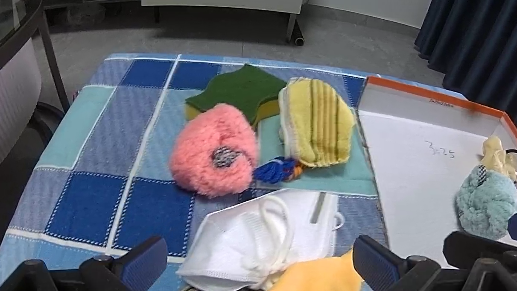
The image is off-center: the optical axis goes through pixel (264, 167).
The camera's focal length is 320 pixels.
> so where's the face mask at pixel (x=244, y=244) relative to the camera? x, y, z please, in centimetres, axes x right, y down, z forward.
(-1.1, 4.8, 19.7)
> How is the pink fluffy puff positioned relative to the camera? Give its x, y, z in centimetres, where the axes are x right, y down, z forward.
(-3.3, -3.3, 24.9)
